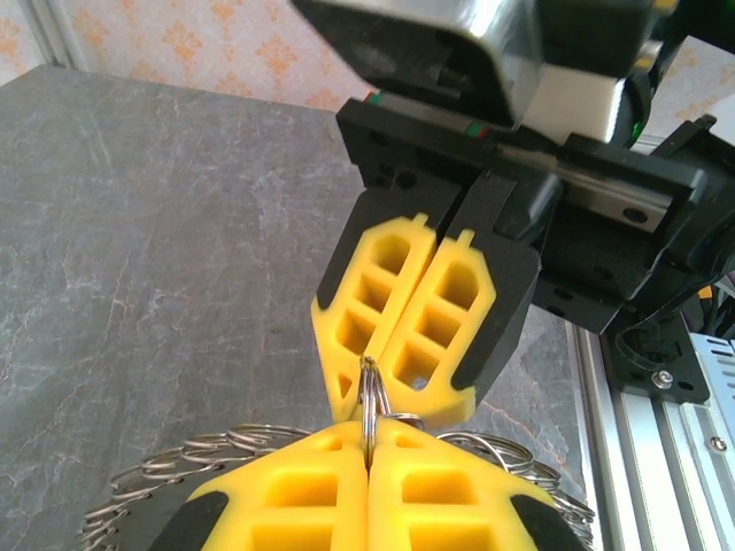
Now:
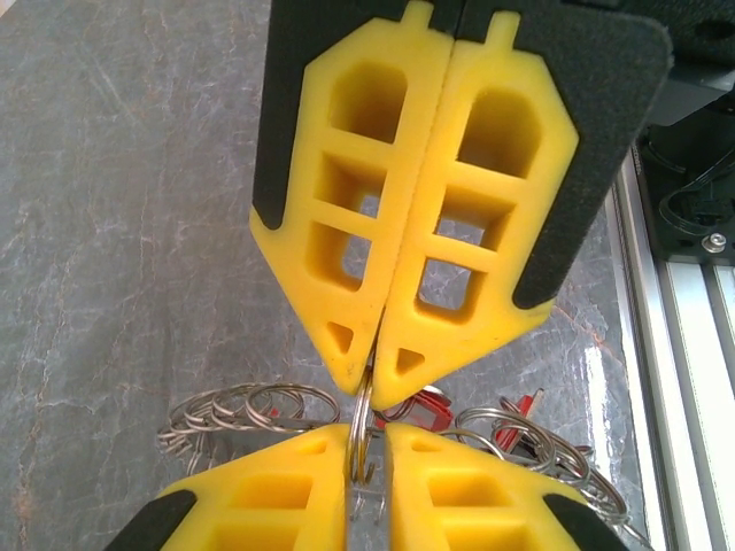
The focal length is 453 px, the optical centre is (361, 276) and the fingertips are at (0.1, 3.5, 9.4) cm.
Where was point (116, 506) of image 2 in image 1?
out of view
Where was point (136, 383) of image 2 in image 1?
[74, 455]
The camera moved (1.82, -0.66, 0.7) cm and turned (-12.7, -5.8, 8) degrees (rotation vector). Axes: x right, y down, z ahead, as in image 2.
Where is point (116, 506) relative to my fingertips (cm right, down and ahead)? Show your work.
Match in image 1: out of view, so can't triangulate
Depth by eye: about 26.8 cm
Right of the camera: about -14.7 cm
Down from the camera: about 13.8 cm
From the fingertips = (right, down, depth) - fingertips = (-14.7, 13.8, 26.8) - (0.1, 3.5, 9.4) = (-14.8, 10.3, 17.4) cm
Between the fingers? no
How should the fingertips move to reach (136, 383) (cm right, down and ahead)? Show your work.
Match in image 1: (74, 455)
Lens distortion: small
With the camera's turn undone = (74, 455) rotated by (12.7, 5.8, -8) degrees = (168, 371)
Shift in x = 168 - 136 = 32 px
Pixels from centre = 168 - 361 = -193 px
Depth = (focal length * move right - pixels from centre * move ahead) / shift = (453 * 1.82 - (-193) * 0.7) / 32 = (824.46 - (-135.1)) / 32 = 959.56 / 32 = 30.0 cm
Right of the camera: about -15.1 cm
Down from the camera: about 7.2 cm
From the fingertips = (right, down, depth) - fingertips = (-15.1, 7.2, 30.0) - (0.1, 3.5, 9.4) = (-15.2, 3.7, 20.6) cm
Between the fingers? no
